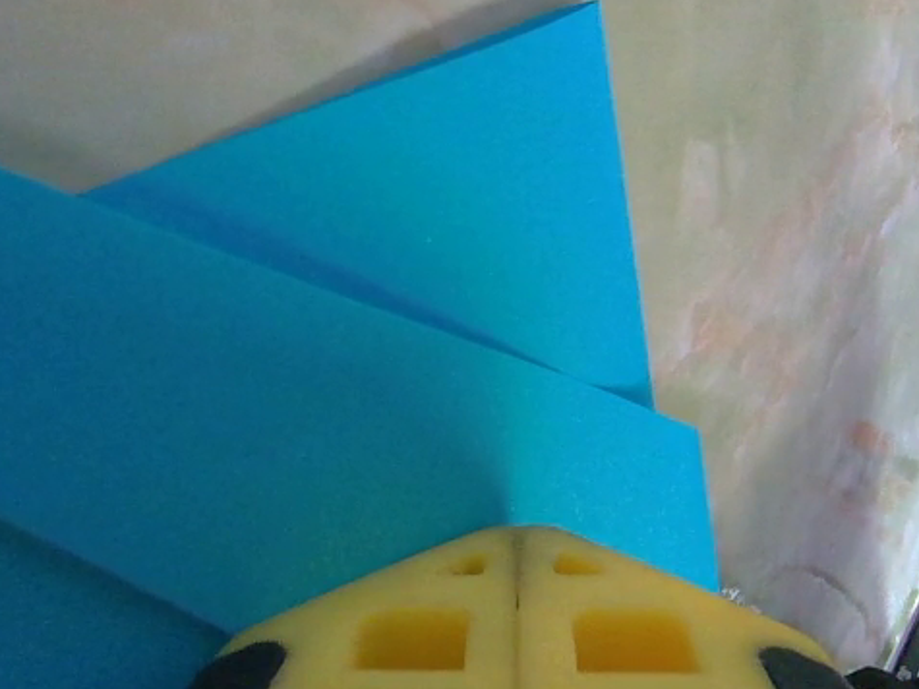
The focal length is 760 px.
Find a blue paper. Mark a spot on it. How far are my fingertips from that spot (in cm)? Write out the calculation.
Where the fingertips would meet: pixel (517, 519), depth ≈ 9.5 cm
Blue paper: pixel (231, 436), depth ≈ 6.2 cm
Forward = object depth − fingertip depth = 6.2 − 9.5 = -3.3 cm
Right of the fingertips ≈ -2.4 cm
Down from the fingertips ≈ -1.7 cm
Straight-line distance = √(forward² + right² + down²) = √((-3.3)² + (-2.4)² + (-1.7)²) = 4.4 cm
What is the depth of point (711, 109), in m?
0.122
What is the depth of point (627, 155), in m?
0.106
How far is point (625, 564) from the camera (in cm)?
7.9
